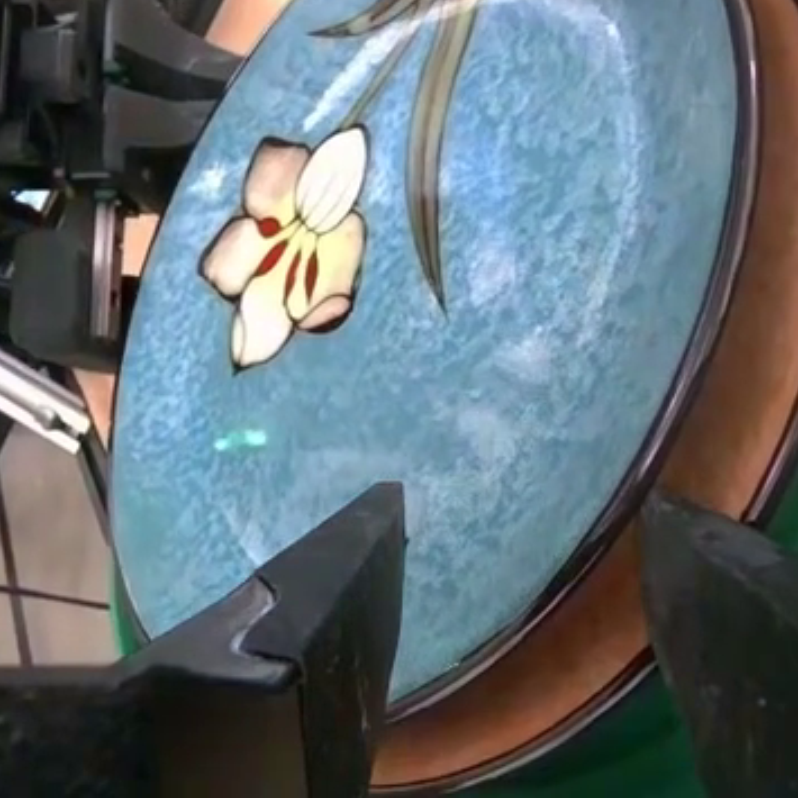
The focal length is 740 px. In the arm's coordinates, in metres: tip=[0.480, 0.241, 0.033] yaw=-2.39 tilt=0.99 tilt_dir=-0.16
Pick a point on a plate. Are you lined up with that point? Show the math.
Plate: at (441, 266)
Where the gripper would land if it went straight down: (618, 531)
Gap right in the picture ~ -0.038 m
Gap up in the picture ~ 0.063 m
Picture right, in the arm's axes = (cos(yaw), sin(yaw)) = (cos(-2.39), sin(-2.39)) = (-0.731, -0.683)
Picture up, in the arm's axes = (-sin(yaw), cos(yaw)) = (0.683, -0.731)
Move = gap right * picture right + gap up * picture up = -0.038 * (-0.731, -0.683) + 0.063 * (0.683, -0.731) = (0.071, -0.020) m
Target = tip + move = (0.480, 0.241) + (0.071, -0.020) = (0.551, 0.221) m
Length of the move = sqrt(0.071**2 + (-0.020)**2) = 0.074 m
Lined up (within 0.02 m)? 0.074 >= 0.02, so no
